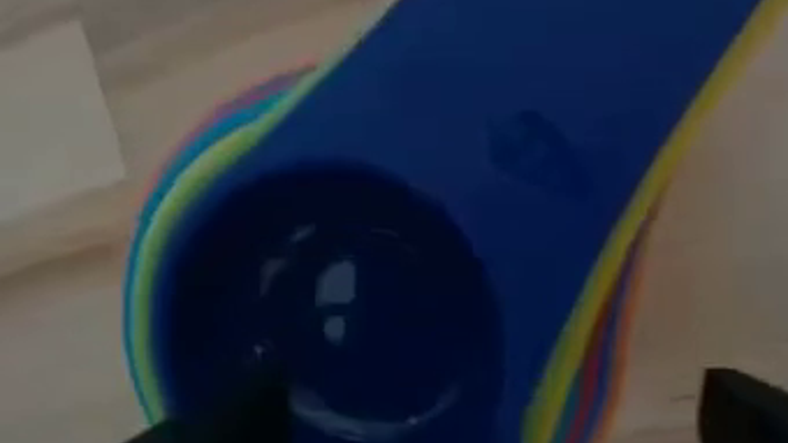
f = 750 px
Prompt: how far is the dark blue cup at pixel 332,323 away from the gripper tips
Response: 34mm

